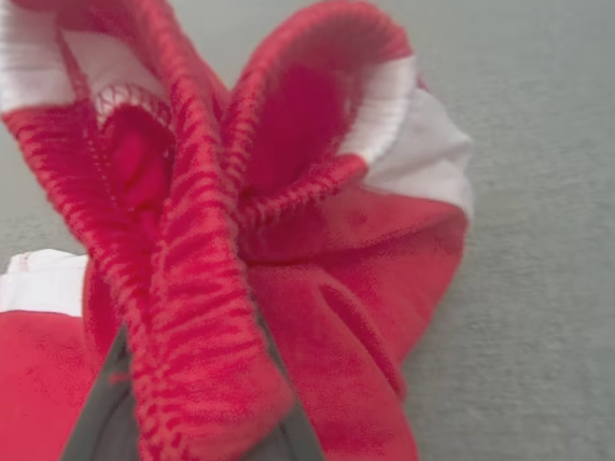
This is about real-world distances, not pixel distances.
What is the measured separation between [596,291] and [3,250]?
28.0 centimetres

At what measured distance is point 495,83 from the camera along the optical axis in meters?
0.229

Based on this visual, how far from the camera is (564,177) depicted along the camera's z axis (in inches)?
7.53

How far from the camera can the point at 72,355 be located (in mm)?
194

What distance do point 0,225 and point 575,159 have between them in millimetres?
300

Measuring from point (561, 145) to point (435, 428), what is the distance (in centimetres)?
10.6

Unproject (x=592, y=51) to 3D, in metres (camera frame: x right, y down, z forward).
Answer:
(0.104, -0.067, 0.223)

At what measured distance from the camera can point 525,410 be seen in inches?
5.91

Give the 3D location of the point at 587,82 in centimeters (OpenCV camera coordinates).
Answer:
(9.8, -5.3, 21.4)

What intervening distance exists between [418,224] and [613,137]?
94mm

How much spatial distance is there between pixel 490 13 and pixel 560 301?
15.2cm

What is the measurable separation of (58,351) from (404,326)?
0.446ft

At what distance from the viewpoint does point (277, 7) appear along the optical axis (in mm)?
612

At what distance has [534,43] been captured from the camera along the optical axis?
23.7 centimetres

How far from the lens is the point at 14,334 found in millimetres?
212

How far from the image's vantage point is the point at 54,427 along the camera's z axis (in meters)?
0.178

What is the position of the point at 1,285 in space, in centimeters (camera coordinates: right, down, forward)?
(-14.7, 2.7, 23.2)

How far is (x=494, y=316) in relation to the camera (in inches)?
6.61
